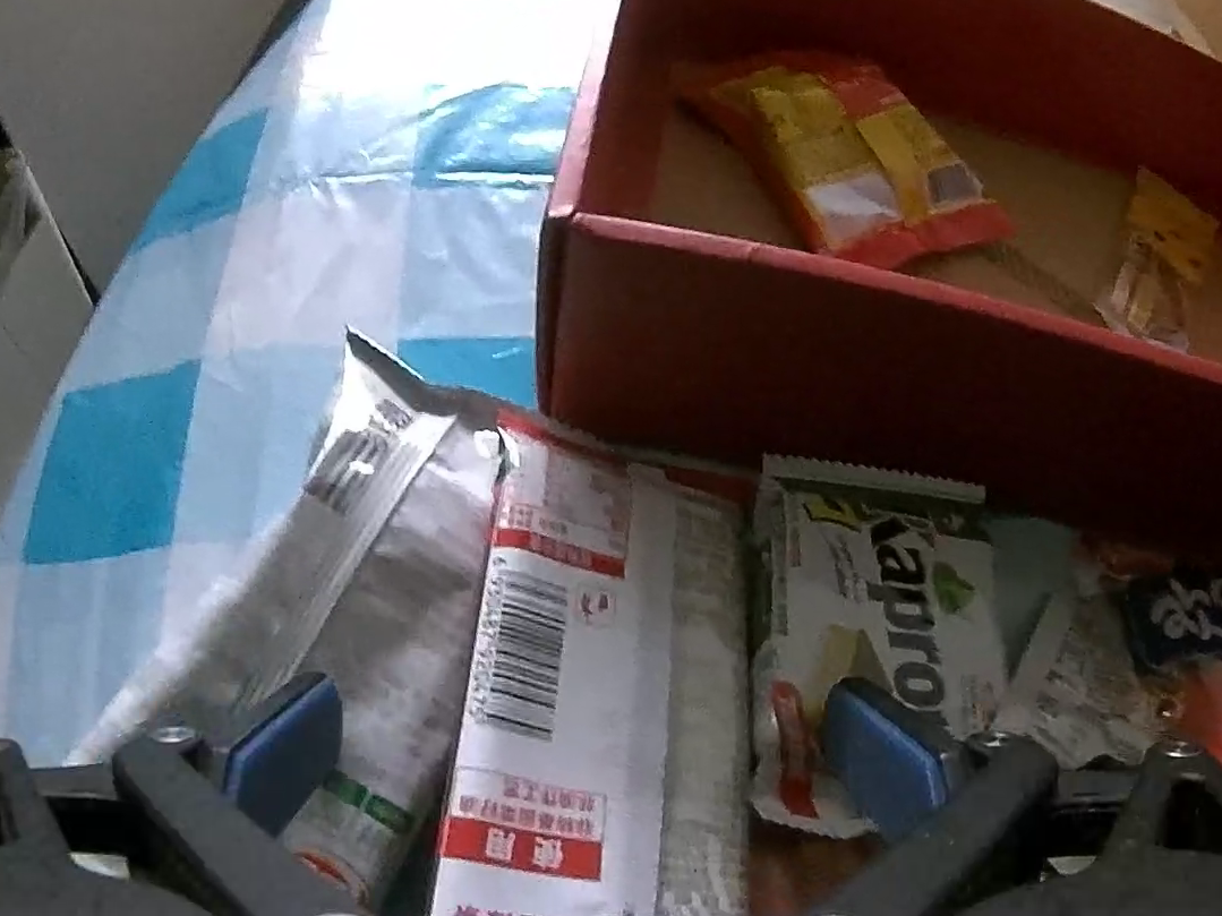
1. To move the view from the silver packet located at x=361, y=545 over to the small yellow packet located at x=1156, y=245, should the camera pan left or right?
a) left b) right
b) right
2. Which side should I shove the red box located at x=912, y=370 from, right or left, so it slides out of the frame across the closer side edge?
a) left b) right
a) left
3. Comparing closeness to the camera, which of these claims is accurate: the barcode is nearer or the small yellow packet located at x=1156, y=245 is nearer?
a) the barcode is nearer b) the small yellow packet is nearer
a) the barcode is nearer
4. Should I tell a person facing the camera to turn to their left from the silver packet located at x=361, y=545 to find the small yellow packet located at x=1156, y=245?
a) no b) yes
b) yes
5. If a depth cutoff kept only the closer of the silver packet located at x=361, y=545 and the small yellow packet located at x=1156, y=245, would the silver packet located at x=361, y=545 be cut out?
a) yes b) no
b) no
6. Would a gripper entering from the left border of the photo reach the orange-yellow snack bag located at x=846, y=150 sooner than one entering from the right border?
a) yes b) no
b) no
